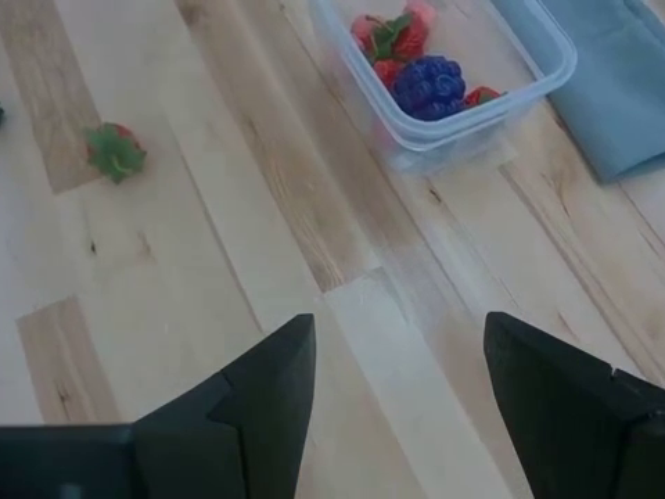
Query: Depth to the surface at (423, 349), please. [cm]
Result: 27.7 centimetres
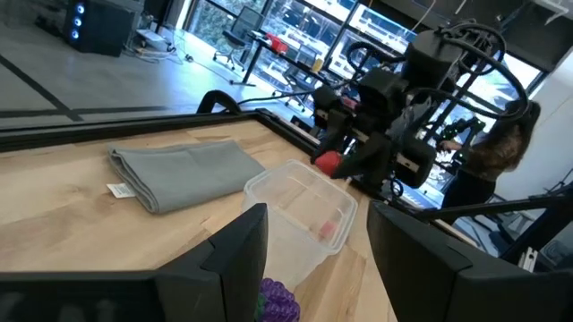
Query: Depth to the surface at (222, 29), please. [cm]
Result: 420.3 centimetres
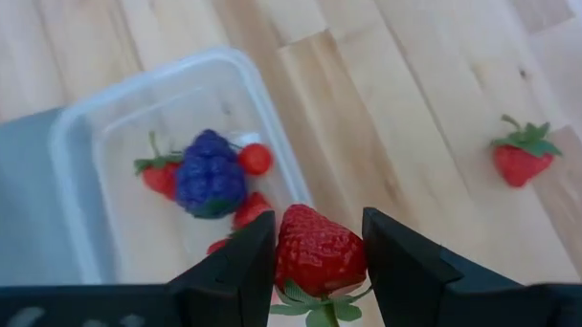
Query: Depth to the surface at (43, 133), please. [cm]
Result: 24.2 centimetres
